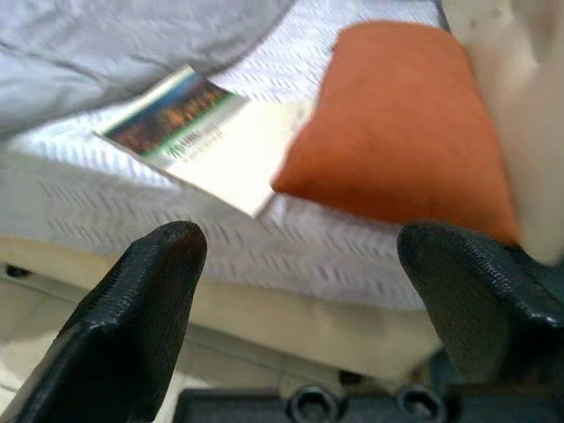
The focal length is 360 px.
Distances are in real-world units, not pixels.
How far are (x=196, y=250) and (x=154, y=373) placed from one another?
0.035 metres

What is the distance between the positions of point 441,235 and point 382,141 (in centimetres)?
28.2

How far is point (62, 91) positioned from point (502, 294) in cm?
60.3

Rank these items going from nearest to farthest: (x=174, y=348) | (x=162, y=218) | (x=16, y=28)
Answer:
(x=174, y=348) → (x=162, y=218) → (x=16, y=28)

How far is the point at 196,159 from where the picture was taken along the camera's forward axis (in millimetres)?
481

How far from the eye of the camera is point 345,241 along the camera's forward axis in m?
0.444

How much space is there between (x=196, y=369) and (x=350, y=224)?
515 mm

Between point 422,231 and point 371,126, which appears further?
point 371,126

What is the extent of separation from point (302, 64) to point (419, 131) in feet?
1.376

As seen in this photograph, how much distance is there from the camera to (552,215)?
33.5cm

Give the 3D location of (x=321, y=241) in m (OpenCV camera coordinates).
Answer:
(0.050, 0.040, 0.449)

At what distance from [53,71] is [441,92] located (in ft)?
1.761

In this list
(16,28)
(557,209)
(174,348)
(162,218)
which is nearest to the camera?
(174,348)

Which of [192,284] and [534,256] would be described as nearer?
[192,284]

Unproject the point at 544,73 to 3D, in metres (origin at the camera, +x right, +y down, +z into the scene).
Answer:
(0.270, -0.140, 0.365)

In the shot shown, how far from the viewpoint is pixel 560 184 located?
0.321 metres

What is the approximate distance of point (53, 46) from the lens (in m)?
0.629

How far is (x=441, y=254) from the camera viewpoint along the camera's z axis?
0.083 meters

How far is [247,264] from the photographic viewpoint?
51.1cm

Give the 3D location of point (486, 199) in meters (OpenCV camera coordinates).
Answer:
(0.192, -0.009, 0.332)

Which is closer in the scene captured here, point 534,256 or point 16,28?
point 534,256

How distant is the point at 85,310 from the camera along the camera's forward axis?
61mm

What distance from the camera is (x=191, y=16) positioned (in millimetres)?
803
